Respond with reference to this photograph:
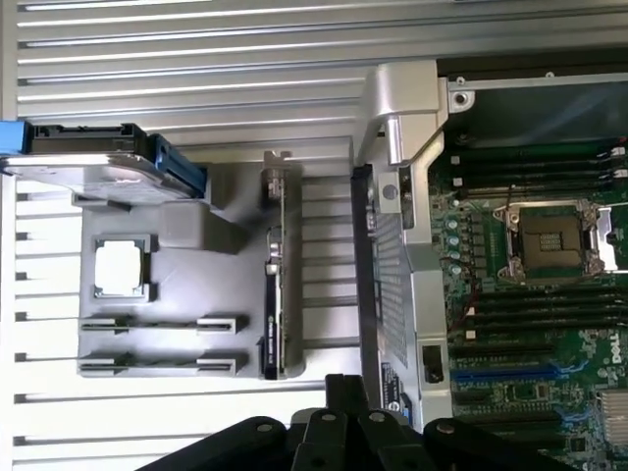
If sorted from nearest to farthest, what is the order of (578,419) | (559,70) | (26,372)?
1. (559,70)
2. (578,419)
3. (26,372)

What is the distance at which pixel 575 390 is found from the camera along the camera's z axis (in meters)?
0.348

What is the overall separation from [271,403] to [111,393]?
158 millimetres

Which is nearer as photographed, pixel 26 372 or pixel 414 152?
pixel 414 152

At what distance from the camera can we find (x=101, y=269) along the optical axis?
1.189 feet

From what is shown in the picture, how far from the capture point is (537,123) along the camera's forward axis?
0.994ft

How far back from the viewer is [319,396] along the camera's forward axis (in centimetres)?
37.1

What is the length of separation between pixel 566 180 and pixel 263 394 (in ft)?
1.161

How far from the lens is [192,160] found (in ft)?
1.289

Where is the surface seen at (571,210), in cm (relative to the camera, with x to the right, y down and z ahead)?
(24.3, -2.8, 35.9)

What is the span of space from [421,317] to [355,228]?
0.563 ft

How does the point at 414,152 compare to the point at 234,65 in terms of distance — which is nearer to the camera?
the point at 414,152

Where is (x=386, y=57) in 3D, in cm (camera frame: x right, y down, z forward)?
(7.5, -18.8, 39.5)

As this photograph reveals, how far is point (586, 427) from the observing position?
345 mm

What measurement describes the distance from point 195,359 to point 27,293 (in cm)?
18.7

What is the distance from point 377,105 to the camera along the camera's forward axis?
0.728 ft

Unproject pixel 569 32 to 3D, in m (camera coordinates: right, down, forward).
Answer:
(0.260, -0.210, 0.387)

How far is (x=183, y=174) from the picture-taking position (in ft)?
0.988

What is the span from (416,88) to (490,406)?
290 millimetres

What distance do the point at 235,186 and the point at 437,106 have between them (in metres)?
0.223

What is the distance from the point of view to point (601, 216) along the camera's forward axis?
1.146 ft

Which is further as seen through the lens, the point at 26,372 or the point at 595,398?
the point at 26,372

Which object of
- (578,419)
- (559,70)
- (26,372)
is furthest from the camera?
(26,372)
